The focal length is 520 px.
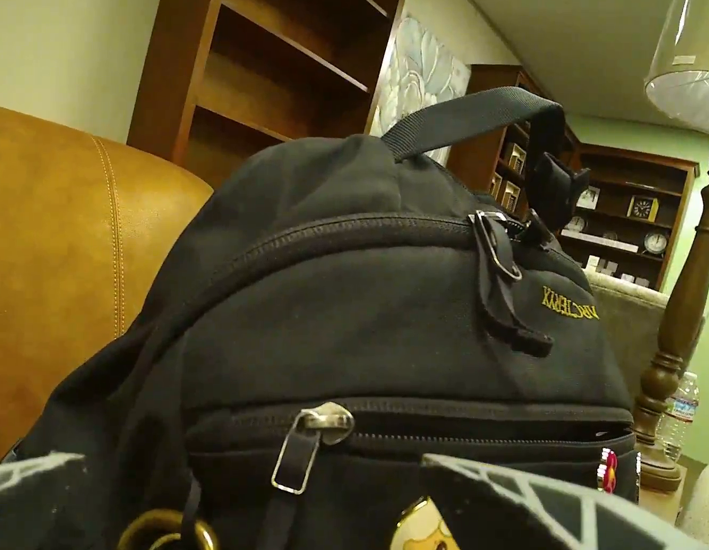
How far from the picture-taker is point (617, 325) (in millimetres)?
1879

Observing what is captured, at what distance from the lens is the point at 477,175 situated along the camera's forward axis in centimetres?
328.0

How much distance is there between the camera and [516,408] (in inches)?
6.35

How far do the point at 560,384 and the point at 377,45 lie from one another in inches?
90.14

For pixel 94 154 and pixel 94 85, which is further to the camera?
pixel 94 85

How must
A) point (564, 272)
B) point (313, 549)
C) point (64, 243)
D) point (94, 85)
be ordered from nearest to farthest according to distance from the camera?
point (313, 549)
point (564, 272)
point (64, 243)
point (94, 85)

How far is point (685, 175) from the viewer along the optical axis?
405.4 cm

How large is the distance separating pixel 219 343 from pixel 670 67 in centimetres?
102.0

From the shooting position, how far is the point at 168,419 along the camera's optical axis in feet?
0.471

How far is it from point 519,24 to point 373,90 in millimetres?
1749

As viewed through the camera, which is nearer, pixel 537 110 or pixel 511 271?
pixel 511 271

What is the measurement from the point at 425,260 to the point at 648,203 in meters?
4.680

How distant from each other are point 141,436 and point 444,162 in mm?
3356

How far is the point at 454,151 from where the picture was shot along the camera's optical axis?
3366 mm

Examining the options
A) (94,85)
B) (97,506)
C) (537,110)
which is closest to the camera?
(97,506)

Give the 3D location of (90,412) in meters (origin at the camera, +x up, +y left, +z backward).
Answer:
(-0.054, 0.103, -0.187)

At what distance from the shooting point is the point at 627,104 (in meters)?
4.191

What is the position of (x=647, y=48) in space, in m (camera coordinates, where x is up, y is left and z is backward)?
(1.382, -1.810, -3.238)

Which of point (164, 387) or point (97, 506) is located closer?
point (164, 387)

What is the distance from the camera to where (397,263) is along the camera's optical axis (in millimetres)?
164

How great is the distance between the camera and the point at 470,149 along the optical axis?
3.314m

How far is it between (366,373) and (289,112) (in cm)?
224.3

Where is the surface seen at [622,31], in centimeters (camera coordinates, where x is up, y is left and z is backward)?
(143.0, -159.9, -312.3)
